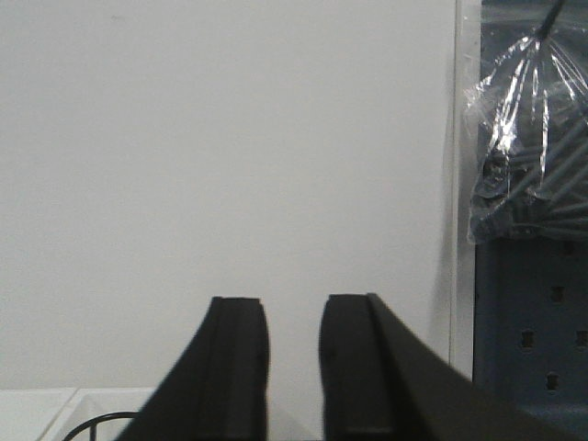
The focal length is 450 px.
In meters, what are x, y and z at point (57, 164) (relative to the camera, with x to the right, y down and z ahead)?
(-0.286, -0.051, 0.553)

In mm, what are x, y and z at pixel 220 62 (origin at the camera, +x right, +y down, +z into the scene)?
(-89, -175, 550)

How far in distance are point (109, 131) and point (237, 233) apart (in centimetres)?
19.7

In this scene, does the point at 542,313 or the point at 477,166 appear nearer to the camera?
the point at 477,166

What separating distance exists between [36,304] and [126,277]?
115 mm

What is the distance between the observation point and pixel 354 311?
0.10 meters

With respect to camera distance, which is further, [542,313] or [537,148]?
[542,313]

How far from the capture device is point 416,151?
569 mm

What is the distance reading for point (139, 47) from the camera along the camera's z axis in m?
0.54

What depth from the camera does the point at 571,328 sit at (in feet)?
1.85

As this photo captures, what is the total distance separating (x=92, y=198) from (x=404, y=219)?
1.271 feet

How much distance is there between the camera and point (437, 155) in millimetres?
571

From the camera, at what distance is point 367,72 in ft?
1.83

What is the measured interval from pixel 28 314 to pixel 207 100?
345 millimetres

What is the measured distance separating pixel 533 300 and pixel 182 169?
457mm

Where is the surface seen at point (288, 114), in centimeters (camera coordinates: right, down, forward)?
(-0.7, -11.4, 55.9)

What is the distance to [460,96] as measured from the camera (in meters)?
0.55

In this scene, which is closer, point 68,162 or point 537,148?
point 537,148

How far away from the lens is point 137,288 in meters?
0.57

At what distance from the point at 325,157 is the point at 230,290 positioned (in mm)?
207

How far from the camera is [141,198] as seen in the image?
0.56 meters
